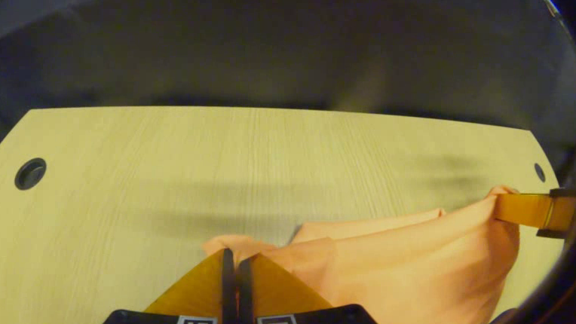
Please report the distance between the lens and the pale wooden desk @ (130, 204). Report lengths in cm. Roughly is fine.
22
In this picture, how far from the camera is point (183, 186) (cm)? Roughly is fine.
25
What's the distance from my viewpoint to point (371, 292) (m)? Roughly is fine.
0.19
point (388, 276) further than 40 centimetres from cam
no
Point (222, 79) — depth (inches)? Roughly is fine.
11
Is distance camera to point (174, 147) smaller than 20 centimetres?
no
